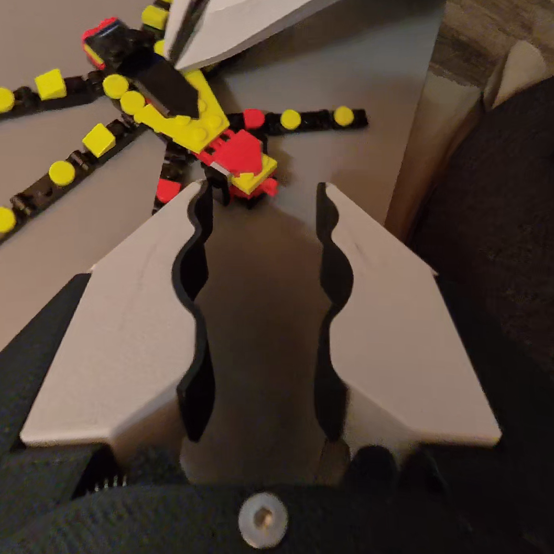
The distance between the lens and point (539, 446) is 66 mm.
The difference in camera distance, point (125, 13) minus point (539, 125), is -40 mm.
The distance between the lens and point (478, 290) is 160 mm.
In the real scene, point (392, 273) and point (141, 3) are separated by 159 mm, point to point.
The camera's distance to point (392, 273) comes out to 96 mm.
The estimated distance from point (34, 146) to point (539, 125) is 227 mm.
